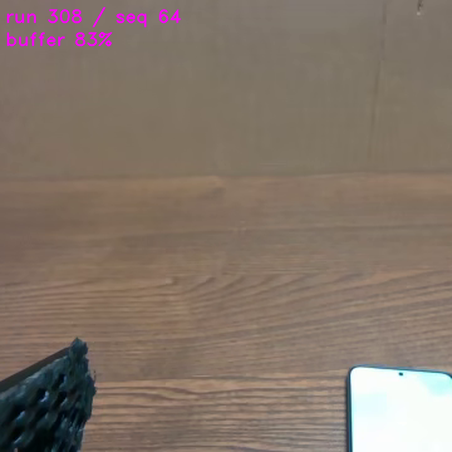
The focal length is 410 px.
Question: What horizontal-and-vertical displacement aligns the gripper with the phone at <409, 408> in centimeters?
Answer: Right 8cm / down 15cm.

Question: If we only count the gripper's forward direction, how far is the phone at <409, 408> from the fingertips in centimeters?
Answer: 12cm.

